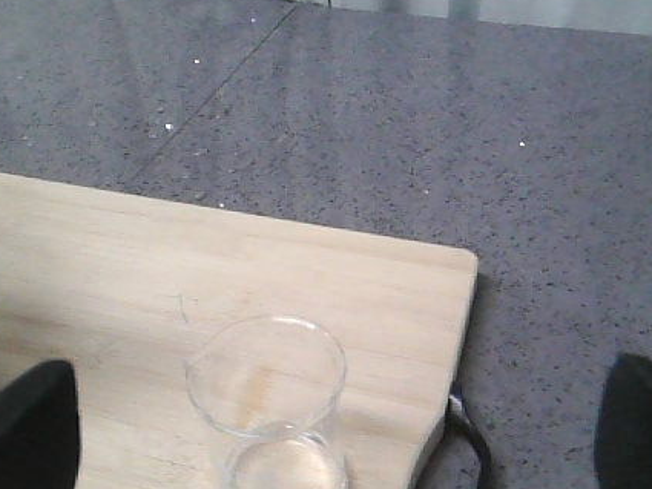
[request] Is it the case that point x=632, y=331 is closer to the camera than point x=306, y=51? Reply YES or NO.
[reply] YES
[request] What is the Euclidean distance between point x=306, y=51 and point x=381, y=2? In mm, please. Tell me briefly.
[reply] The 3D distance between point x=306, y=51 and point x=381, y=2 comes to 105 mm.
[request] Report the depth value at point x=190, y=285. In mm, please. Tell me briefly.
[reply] Point x=190, y=285 has a depth from the camera of 354 mm.
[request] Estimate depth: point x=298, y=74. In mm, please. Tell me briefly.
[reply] Along the camera's viewing axis, point x=298, y=74 is 561 mm out.
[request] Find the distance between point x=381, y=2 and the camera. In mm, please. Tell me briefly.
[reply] Relative to the camera, point x=381, y=2 sits at a depth of 651 mm.
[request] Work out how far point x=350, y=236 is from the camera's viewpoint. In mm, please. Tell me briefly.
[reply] The z-distance from the camera to point x=350, y=236 is 377 mm.
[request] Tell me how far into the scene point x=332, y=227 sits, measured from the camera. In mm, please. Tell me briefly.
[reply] Along the camera's viewing axis, point x=332, y=227 is 384 mm out.
